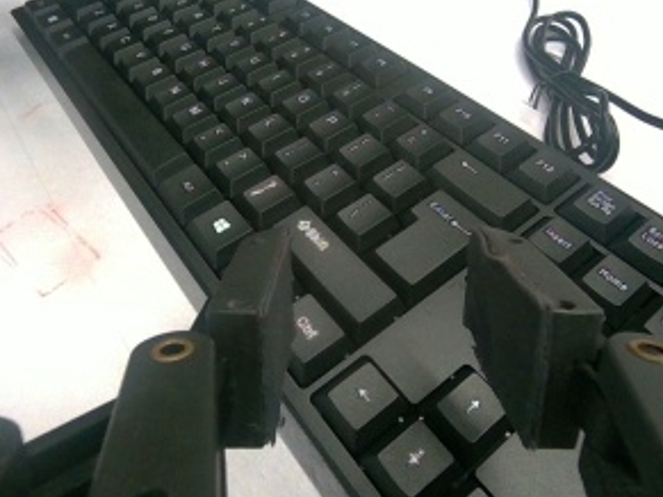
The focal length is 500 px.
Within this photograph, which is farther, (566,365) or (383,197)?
(383,197)

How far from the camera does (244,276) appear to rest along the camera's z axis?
3.23 inches

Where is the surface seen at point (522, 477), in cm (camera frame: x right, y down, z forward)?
(4.4, 5.3, 11.4)

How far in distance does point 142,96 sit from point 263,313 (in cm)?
17.9

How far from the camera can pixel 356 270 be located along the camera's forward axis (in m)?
0.147

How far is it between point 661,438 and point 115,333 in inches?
5.96

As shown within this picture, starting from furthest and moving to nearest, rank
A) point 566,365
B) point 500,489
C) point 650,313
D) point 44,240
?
point 44,240 > point 650,313 > point 500,489 > point 566,365

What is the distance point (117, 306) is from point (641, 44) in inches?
11.01

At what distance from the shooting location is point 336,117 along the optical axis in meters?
0.190

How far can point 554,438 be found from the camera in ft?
0.248

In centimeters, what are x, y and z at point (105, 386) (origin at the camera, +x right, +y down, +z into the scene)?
(-6.8, 4.2, 15.0)

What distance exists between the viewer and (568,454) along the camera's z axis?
11.4 centimetres

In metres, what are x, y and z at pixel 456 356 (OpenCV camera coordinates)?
(0.033, 0.029, 0.133)

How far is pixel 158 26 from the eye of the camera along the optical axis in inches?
9.64

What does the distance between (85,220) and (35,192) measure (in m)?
0.031

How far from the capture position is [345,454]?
0.120 meters

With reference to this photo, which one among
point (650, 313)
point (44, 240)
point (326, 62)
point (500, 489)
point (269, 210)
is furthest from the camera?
point (326, 62)

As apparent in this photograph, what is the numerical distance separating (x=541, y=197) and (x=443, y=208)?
3.4 centimetres

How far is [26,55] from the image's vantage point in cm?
27.3

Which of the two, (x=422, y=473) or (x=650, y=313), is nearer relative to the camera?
(x=422, y=473)

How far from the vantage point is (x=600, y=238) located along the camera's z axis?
0.151 meters

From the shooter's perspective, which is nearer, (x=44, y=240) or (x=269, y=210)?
(x=269, y=210)

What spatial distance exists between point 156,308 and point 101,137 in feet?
0.276
